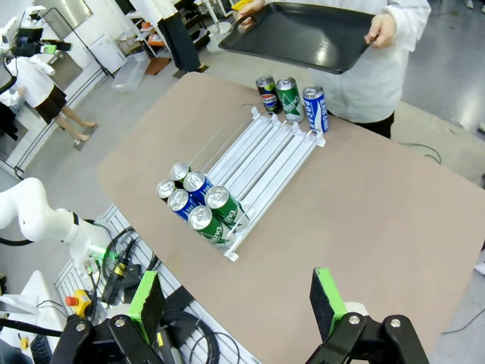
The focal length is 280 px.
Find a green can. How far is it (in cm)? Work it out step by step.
Position in the image: (202, 221)
Edges: (202, 235), (218, 219)
Size in the image = √((218 − 202)² + (235 − 219)²) = 23 px
Actual size ≈ 4.5 cm
Depth = focal length × actual size ÷ size in the image = 280 × 4.5 ÷ 23 = 54.8 cm
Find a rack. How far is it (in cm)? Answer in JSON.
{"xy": [265, 155], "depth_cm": 72.8}
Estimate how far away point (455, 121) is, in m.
1.480
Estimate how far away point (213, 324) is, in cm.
70.2
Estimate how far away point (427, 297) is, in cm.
43.0
